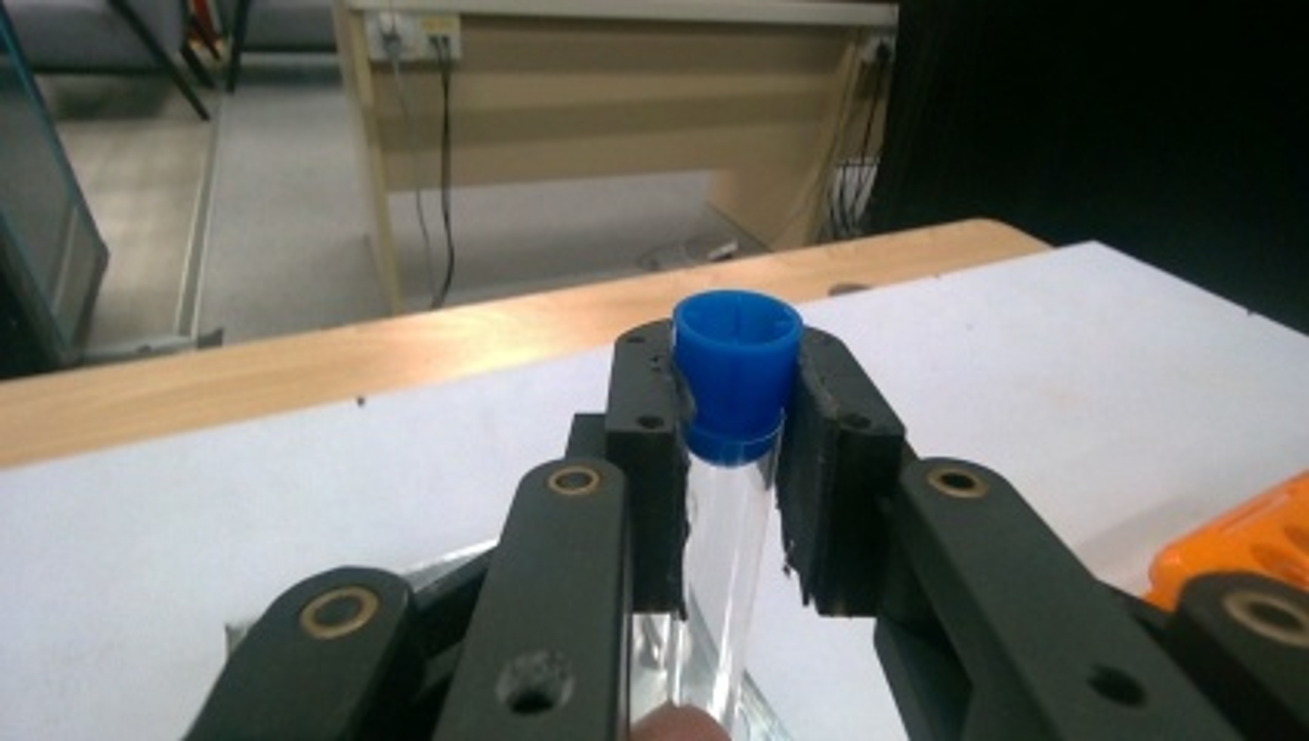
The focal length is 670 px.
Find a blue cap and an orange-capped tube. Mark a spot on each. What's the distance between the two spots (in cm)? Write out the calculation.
Blue cap: at (739, 387), depth ≈ 9.3 cm
Orange-capped tube: at (1258, 535), depth ≈ 23.0 cm
Gap in the image plane ≈ 20.6 cm
Depth gap = 23.0 - 9.3 = 13.7 cm
Total distance = √(gap in the image plane² + depth gap²) = √(20.6² + 13.7²) = 24.7 cm
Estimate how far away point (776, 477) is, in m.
0.102
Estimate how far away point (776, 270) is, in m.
0.522
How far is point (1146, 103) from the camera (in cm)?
108.9
